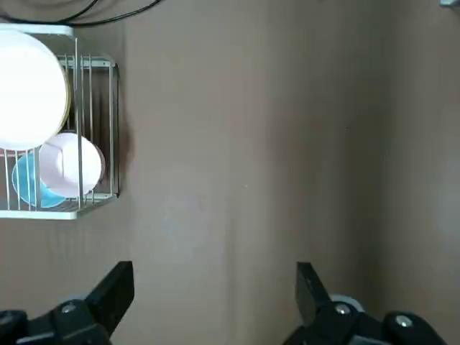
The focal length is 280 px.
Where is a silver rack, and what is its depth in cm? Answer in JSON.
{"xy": [98, 205], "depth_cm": 56.2}
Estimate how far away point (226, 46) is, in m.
0.610
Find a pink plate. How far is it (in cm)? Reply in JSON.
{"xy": [70, 166], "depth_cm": 54.4}
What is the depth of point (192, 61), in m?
0.612
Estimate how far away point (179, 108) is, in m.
0.620
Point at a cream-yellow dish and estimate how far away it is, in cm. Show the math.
Pixel: (29, 89)
Edge pixels: (35, 38), (35, 147)
Size in the image = 147 - 38 = 109 px
True size: about 17.0 cm
Distance from the camera = focal length * true size / size in the image = 280 * 17.0 / 109 = 43.7 cm
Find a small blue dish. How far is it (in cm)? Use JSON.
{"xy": [24, 170], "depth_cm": 55.8}
